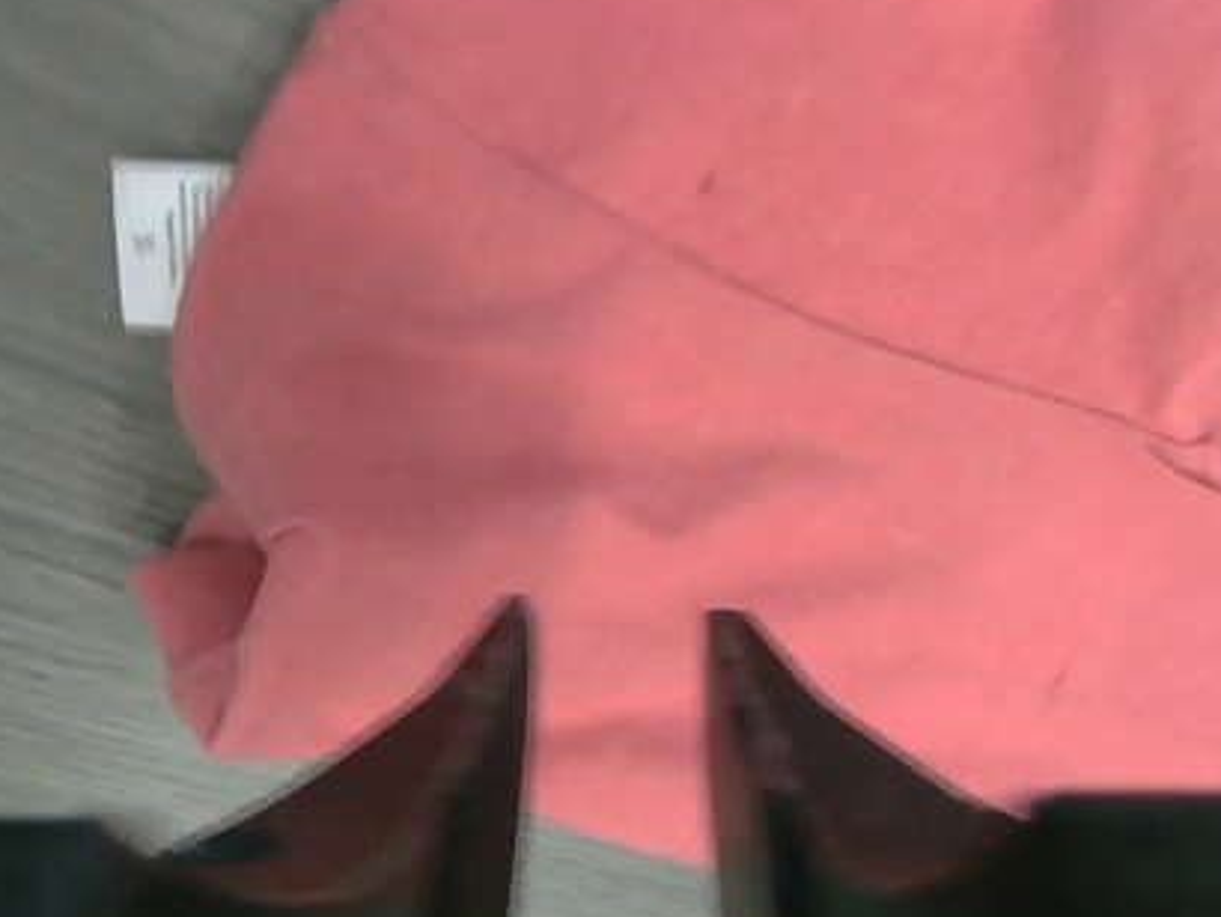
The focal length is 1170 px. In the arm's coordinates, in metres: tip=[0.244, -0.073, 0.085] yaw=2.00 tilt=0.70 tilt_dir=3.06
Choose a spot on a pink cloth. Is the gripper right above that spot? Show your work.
Pink cloth: pixel (990, 224)
Where the gripper would land: (477, 484)
Gap right in the image ~ 0.112 m
Gap up in the image ~ 0.045 m
Image right, in the arm's axes = (cos(yaw), sin(yaw)) = (cos(2.00), sin(2.00)) = (-0.416, 0.909)
Image up, in the arm's axes = (-sin(yaw), cos(yaw)) = (-0.909, -0.416)
Move = gap right * image right + gap up * image up = 0.112 * (-0.416, 0.909) + 0.045 * (-0.909, -0.416) = (-0.087, 0.083) m
Target = tip + move = (0.244, -0.073) + (-0.087, 0.083) = (0.157, 0.010) m
Distance to move = sqrt((-0.087)**2 + 0.083**2) = 0.120 m
Lined up (within 0.02 m)? 0.120 >= 0.02, so no
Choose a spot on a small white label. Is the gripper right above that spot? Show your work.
Small white label: pixel (162, 197)
Where the gripper would land: (477, 484)
Gap right in the image ~ -0.048 m
Gap up in the image ~ 0.052 m
Image right, in the arm's axes = (cos(yaw), sin(yaw)) = (cos(2.00), sin(2.00)) = (-0.416, 0.909)
Image up, in the arm's axes = (-sin(yaw), cos(yaw)) = (-0.909, -0.416)
Move = gap right * image right + gap up * image up = -0.048 * (-0.416, 0.909) + 0.052 * (-0.909, -0.416) = (-0.027, -0.065) m
Target = tip + move = (0.244, -0.073) + (-0.027, -0.065) = (0.217, -0.138) m
Distance to move = sqrt((-0.027)**2 + (-0.065)**2) = 0.070 m
Lined up (within 0.02 m)? 0.070 >= 0.02, so no
